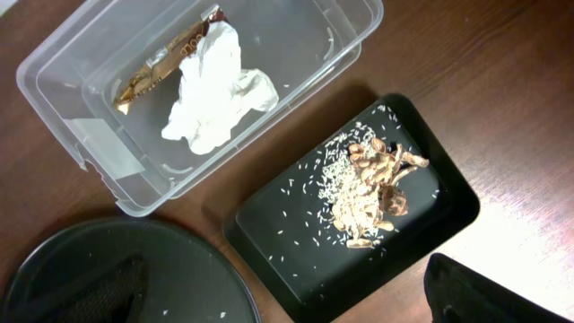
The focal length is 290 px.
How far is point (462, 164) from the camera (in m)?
0.375
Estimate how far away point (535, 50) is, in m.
0.362
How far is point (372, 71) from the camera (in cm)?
36.9
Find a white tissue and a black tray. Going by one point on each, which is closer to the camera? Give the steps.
White tissue: pixel (224, 90), depth ≈ 33.3 cm
Black tray: pixel (342, 273), depth ≈ 39.0 cm
Depths: 33.3 < 39.0
Answer: white tissue
